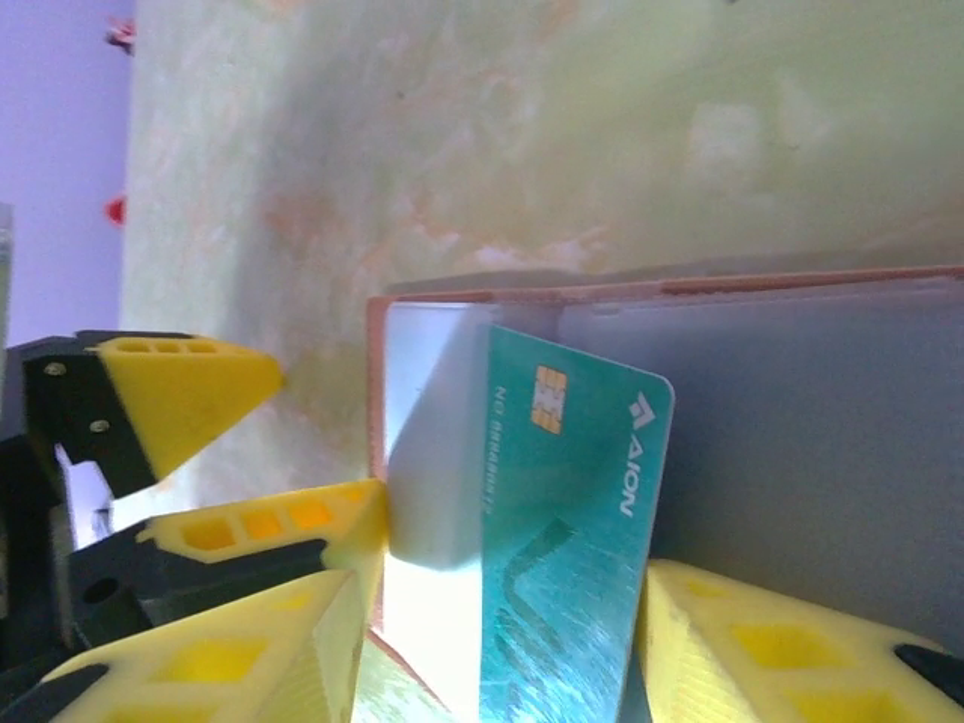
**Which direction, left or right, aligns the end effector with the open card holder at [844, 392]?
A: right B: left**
A

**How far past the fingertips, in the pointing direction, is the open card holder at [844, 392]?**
0.5cm

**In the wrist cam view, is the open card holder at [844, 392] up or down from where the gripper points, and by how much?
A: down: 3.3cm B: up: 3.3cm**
B

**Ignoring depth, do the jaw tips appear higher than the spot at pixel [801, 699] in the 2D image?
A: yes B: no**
A

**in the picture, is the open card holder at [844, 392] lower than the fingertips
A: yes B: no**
B

